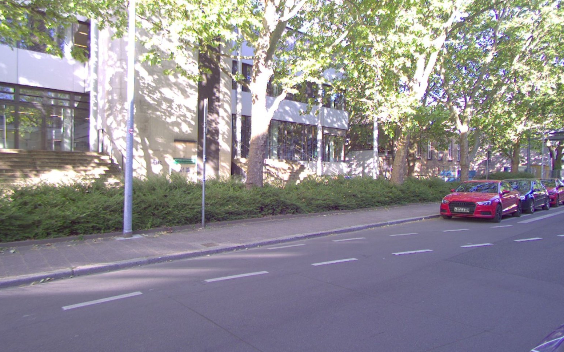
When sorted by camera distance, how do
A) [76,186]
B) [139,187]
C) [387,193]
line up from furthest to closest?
[387,193], [139,187], [76,186]

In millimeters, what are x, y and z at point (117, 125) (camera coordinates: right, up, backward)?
(-7515, 2223, -15923)

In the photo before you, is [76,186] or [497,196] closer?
[76,186]

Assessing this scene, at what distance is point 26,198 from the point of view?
23.9ft

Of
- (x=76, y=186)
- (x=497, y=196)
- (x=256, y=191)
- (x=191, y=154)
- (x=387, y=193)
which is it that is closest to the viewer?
(x=76, y=186)

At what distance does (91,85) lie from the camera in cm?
1551

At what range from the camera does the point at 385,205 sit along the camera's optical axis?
1555cm

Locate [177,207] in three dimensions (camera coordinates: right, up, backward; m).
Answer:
(-2.70, -0.78, -9.15)

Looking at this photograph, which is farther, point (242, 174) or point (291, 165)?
point (291, 165)

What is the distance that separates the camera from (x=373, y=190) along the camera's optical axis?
15584mm

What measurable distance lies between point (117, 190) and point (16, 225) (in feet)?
8.31

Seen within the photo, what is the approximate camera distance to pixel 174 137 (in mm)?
17321

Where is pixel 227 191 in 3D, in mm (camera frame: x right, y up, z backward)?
(-1629, -432, -10629)

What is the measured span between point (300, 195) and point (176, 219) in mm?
5322

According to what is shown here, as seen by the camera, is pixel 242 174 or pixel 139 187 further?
pixel 242 174

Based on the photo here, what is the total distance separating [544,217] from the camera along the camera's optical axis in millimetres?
13678

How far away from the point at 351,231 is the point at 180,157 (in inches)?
409

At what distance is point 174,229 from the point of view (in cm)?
868

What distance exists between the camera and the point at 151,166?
54.2 ft

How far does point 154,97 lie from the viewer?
16539 mm

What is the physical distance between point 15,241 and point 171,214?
3.35m

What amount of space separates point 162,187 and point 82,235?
87.4 inches

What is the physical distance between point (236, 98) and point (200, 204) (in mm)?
12992
